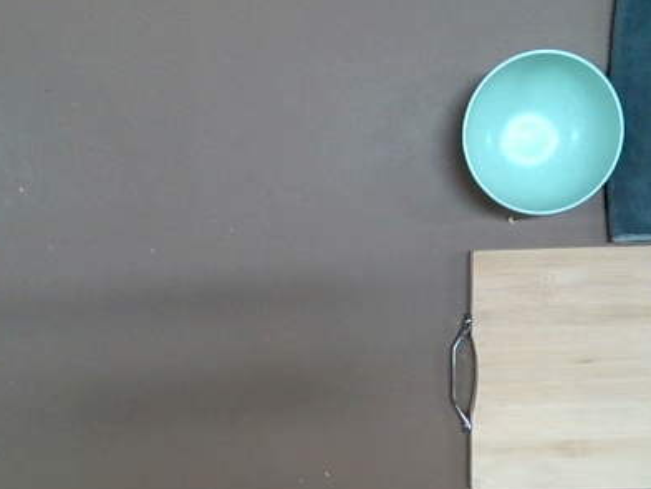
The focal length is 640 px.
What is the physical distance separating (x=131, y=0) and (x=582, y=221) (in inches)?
17.94

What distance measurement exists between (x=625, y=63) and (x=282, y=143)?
314 mm

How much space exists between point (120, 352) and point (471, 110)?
0.398 metres

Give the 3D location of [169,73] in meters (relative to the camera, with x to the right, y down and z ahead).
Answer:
(-0.141, -0.154, 0.604)

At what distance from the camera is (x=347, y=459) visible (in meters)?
0.620

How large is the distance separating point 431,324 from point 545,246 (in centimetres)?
12.9

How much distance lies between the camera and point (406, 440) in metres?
0.614

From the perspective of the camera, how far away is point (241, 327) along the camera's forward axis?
61.7cm

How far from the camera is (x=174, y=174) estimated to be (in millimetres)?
611

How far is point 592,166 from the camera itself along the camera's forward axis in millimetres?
550

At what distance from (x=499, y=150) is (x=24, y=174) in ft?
1.451

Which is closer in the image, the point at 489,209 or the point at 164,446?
the point at 489,209

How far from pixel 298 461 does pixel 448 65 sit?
0.401 m

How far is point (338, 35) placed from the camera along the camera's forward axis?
59.1 cm

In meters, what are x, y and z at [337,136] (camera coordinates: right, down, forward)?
(0.011, -0.097, 0.598)

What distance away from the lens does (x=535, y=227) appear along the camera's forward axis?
0.591 meters

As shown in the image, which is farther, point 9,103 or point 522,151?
point 9,103

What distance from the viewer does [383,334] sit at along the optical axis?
0.608 m

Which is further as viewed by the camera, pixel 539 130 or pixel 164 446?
pixel 164 446

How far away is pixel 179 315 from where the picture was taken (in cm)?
62.1

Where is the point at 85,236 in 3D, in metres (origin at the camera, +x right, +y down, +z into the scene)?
(-0.228, -0.007, 0.621)
